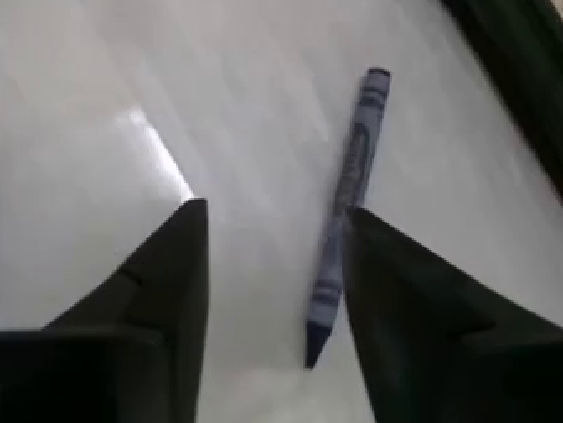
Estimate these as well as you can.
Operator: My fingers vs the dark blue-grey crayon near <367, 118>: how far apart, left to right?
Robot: I'd say 3.8 cm right.
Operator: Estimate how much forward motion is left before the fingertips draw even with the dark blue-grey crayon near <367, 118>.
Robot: 7.6 cm ahead.
